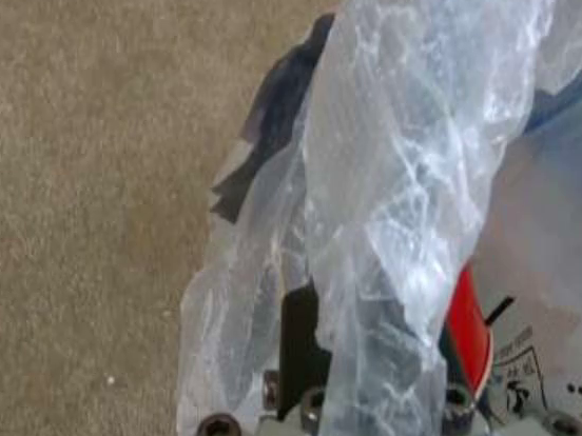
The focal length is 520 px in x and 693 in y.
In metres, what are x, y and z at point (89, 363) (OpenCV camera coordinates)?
(-0.166, 0.091, 0.419)

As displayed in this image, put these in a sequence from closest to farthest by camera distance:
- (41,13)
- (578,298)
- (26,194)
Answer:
(578,298), (26,194), (41,13)

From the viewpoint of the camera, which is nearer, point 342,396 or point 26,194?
point 342,396

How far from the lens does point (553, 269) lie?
0.24 meters

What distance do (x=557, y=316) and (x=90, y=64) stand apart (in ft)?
1.37

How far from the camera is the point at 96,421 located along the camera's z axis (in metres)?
0.41

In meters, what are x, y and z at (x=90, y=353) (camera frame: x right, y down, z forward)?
(-0.166, 0.084, 0.422)

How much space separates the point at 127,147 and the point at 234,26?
0.17 metres

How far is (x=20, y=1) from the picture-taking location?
0.47 m

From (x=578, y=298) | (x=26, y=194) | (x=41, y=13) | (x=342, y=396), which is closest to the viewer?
(x=342, y=396)

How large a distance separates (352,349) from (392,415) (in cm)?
1.2

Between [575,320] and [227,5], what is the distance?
17.83 inches

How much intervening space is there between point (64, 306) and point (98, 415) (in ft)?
0.24

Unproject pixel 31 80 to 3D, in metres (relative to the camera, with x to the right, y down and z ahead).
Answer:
(-0.223, -0.087, 0.455)

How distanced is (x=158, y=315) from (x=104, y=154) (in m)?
0.12

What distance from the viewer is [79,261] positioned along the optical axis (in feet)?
1.43

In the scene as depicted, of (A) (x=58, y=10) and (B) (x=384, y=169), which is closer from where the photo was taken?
(B) (x=384, y=169)

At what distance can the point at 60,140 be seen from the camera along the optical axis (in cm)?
45.3

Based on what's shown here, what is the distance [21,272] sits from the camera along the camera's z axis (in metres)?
0.41

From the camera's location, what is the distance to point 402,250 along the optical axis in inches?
4.08

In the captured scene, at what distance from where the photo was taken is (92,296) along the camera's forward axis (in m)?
0.43

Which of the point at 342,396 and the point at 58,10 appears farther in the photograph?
the point at 58,10

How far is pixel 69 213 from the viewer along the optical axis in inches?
17.38
